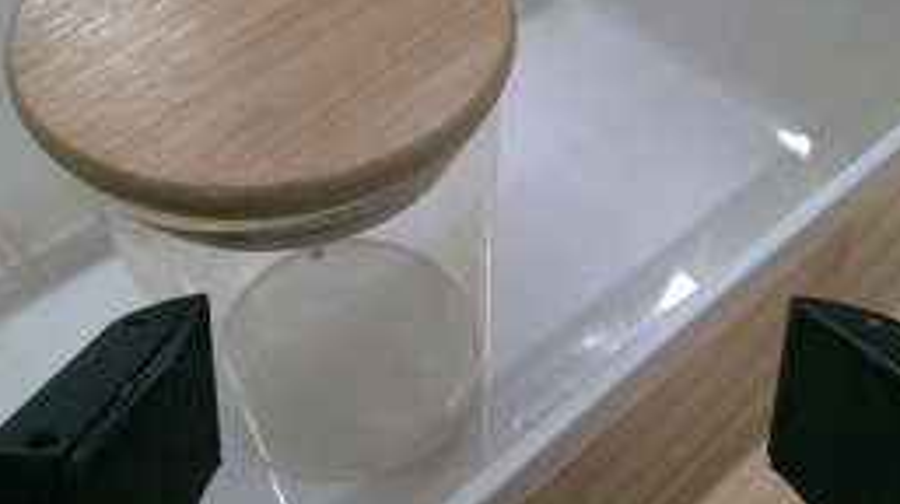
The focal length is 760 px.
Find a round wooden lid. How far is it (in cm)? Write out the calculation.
Position in the image: (260, 57)
Endpoints: (8, 71), (512, 47)
Size in pixels = √((512 − 8)² + (71 − 47)²) = 505 px
Physical size ≈ 6.3 cm
Distance from the camera = focal length × physical size ÷ size in pixels = 760 × 6.3 ÷ 505 = 9.5 cm
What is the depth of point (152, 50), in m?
0.097
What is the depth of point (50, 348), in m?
0.181
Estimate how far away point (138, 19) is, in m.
0.101
